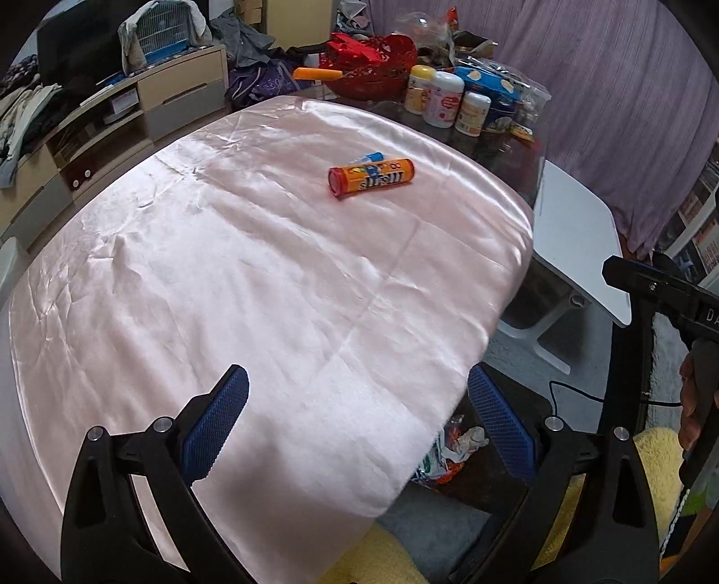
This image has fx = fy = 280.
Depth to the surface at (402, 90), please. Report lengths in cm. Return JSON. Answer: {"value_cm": 44.5}
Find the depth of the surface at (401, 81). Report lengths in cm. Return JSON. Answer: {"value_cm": 41.5}
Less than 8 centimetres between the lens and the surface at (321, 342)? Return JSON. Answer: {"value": false}
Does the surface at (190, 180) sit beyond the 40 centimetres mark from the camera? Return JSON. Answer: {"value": false}
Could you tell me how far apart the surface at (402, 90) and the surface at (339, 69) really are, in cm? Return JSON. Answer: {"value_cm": 13.4}
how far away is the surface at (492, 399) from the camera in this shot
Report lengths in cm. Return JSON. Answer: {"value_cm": 8.8}
